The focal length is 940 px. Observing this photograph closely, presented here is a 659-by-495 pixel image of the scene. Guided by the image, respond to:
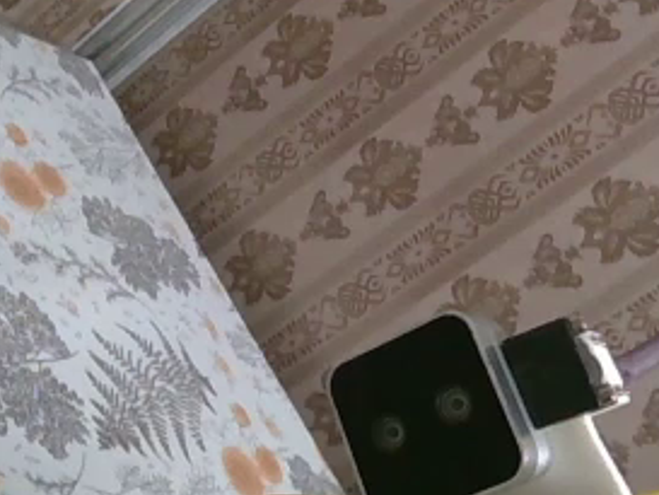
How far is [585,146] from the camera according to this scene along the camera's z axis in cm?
74.2

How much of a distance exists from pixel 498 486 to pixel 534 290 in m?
0.557

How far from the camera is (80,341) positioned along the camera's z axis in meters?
0.557

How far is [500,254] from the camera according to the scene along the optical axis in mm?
760

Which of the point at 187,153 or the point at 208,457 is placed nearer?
the point at 208,457

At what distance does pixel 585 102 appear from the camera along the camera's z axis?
0.743 m

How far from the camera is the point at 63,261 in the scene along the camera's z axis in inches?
23.37

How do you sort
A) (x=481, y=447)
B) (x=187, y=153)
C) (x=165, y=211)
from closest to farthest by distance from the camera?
(x=481, y=447), (x=165, y=211), (x=187, y=153)

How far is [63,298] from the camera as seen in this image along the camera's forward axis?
570mm

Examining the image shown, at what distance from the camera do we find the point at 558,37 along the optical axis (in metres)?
0.753

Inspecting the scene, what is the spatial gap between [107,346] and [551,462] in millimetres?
416

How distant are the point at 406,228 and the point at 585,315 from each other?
0.519 feet

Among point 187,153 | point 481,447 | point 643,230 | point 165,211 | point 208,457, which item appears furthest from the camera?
point 187,153

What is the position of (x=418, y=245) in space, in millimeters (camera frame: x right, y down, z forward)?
(73, -3, 784)

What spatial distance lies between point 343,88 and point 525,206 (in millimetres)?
188

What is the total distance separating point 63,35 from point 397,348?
704 mm

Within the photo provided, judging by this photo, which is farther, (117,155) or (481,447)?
(117,155)

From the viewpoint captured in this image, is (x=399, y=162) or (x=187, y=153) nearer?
(x=399, y=162)

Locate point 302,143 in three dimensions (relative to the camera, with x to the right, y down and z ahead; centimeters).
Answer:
(-2.4, -9.2, 82.5)

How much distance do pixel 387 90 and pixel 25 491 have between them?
0.477 meters

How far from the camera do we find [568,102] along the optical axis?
748 mm

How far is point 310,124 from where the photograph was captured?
82.4cm

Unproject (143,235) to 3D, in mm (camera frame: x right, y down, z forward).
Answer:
(-142, -10, 715)
